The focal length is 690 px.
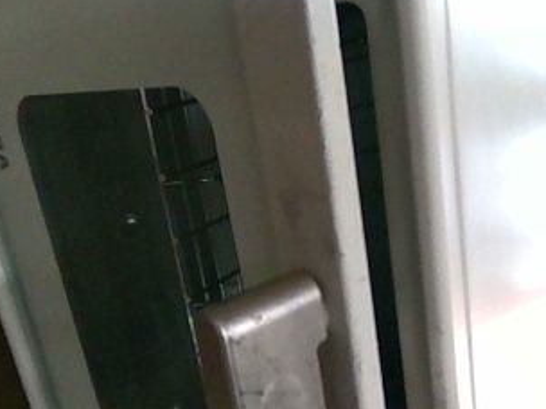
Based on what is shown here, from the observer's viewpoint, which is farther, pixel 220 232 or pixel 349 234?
pixel 220 232

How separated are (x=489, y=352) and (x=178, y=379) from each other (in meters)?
0.16

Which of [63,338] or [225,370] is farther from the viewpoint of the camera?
[63,338]

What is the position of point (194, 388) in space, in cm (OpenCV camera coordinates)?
(-3.5, 8.4, 31.7)

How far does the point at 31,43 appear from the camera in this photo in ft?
0.74

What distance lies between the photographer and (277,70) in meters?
0.15

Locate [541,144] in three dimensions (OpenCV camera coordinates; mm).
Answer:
(91, -21, 228)

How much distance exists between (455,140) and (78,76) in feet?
0.38

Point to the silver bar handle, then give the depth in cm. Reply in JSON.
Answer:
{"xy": [268, 399], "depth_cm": 14.3}

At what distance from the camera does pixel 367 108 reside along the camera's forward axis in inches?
6.13

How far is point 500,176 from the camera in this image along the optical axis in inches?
7.49

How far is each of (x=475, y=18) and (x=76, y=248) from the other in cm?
16.8

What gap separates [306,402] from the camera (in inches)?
6.00

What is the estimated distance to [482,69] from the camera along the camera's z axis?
0.17 m

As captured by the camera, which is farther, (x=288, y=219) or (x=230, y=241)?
(x=230, y=241)

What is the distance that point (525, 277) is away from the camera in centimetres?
21.7

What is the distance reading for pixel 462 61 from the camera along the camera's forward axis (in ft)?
0.53

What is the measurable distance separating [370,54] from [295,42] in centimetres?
1.7
